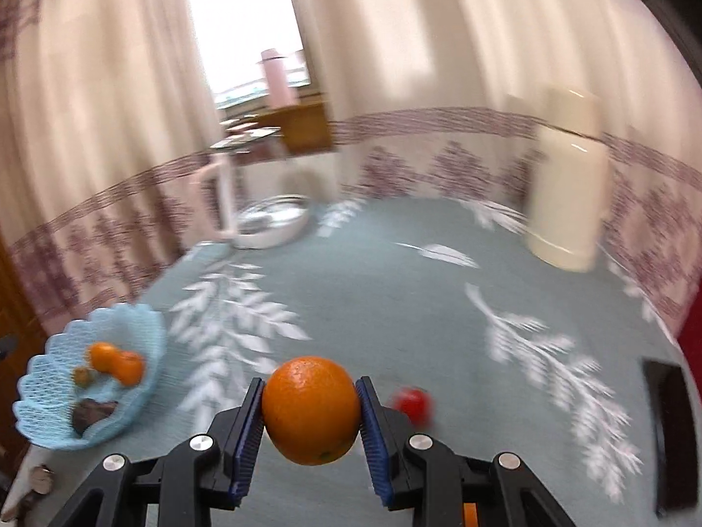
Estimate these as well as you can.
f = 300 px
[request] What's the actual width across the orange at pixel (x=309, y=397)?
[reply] 1.3 inches
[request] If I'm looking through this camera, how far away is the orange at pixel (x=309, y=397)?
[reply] 3.7 inches
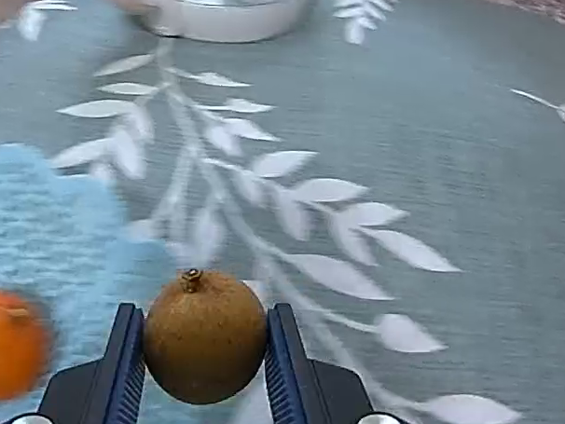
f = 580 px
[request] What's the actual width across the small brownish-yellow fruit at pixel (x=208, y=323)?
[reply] 1.0 inches
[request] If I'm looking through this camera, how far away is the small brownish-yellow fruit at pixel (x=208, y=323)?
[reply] 4.3 inches
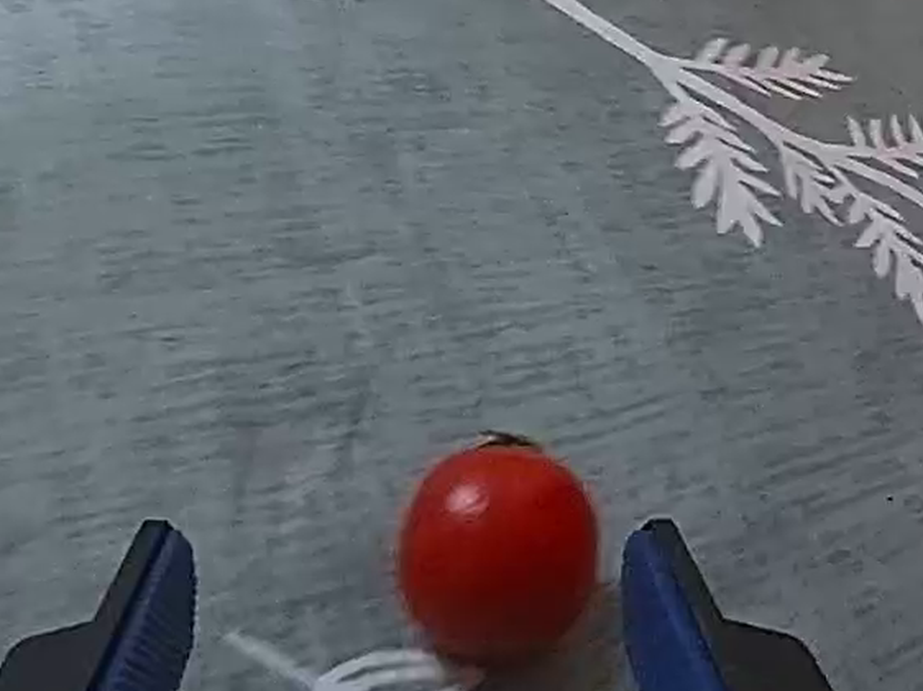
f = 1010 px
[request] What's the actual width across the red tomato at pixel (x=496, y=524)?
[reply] 1.1 inches
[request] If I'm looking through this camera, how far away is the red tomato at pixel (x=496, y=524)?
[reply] 5.0 inches
